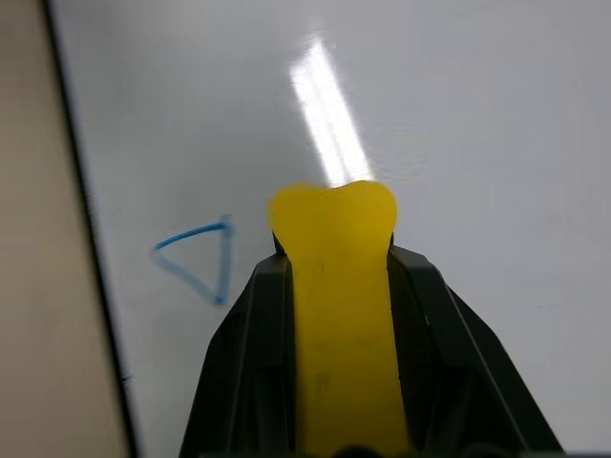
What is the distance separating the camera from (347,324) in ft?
0.265

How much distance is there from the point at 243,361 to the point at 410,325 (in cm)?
3.2

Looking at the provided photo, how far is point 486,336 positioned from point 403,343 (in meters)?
0.015

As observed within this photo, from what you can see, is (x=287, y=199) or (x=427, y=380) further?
(x=287, y=199)

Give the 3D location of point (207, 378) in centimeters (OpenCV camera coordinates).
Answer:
(-1.5, 2.4, 6.1)

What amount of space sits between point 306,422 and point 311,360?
0.038ft

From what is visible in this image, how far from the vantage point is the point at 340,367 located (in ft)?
0.252

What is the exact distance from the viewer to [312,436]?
0.073 meters

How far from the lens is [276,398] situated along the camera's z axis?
0.062m

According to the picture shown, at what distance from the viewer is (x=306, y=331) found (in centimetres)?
8.0

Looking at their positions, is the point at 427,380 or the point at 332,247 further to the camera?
the point at 332,247

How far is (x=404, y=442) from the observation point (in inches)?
2.84

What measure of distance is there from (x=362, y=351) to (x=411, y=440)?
0.019m

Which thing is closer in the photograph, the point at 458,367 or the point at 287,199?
the point at 458,367

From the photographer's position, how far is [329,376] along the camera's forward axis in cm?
7.6

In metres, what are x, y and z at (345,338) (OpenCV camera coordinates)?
(0.009, 0.023, 0.079)

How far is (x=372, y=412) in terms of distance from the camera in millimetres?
74

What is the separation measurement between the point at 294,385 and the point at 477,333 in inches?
1.37

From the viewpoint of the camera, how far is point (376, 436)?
0.237 ft

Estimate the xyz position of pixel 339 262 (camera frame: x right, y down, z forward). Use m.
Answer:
(0.009, 0.008, 0.088)
